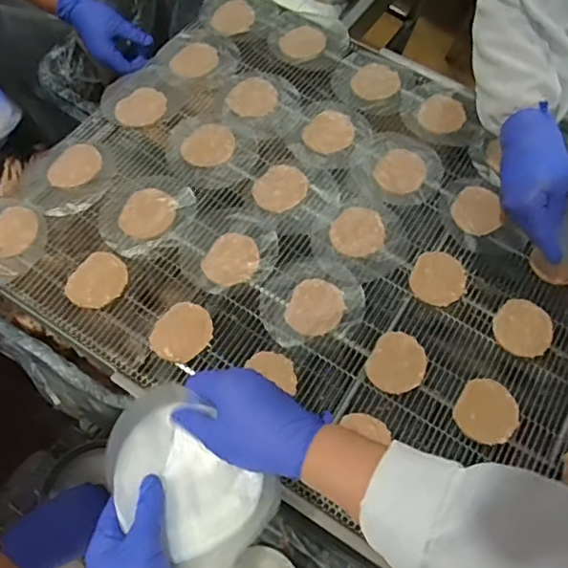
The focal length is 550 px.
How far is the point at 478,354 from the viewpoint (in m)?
0.64

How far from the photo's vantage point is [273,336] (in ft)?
2.06

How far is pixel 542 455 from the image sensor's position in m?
0.58

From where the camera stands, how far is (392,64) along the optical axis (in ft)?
2.70

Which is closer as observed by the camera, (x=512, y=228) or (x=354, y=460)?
(x=354, y=460)

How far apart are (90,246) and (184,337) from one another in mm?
167

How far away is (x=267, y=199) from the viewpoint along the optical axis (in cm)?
70.9

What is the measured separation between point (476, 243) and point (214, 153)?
0.36 m

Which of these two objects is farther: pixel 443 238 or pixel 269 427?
pixel 443 238

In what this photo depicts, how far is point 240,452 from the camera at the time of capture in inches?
17.16

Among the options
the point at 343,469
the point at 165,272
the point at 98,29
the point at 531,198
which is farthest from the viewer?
the point at 98,29

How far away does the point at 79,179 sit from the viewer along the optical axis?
2.318 ft

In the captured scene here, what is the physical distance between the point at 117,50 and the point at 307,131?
13.16 inches

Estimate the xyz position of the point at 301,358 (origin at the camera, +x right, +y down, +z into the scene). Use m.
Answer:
(0.020, 0.084, 0.620)

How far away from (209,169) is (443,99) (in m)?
0.36

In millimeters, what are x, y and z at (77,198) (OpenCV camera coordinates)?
(-260, -108, 690)

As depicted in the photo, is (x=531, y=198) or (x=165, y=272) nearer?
(x=531, y=198)

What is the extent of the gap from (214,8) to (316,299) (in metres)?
0.54

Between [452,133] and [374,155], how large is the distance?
0.12m

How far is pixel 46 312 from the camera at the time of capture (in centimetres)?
62.9

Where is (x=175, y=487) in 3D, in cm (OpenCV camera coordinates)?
(-9.0, 16.8, 45.3)

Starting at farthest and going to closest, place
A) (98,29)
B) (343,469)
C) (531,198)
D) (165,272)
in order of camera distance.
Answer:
(98,29) > (165,272) > (531,198) > (343,469)

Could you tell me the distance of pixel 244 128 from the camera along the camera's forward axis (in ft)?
2.49
